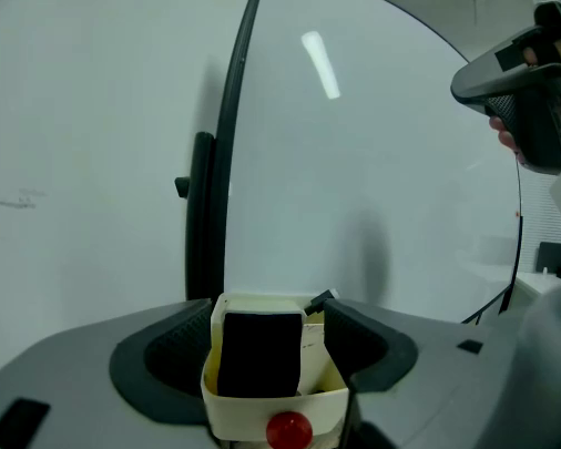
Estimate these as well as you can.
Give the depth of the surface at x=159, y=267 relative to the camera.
Approximately 17.1cm.
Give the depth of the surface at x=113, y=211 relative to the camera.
Approximately 15.8cm.
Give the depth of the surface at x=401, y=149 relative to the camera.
Approximately 20.1cm.
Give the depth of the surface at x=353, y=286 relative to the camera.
Approximately 19.8cm.
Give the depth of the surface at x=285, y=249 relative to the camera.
Approximately 18.1cm.
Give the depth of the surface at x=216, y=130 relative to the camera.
Approximately 15.8cm.
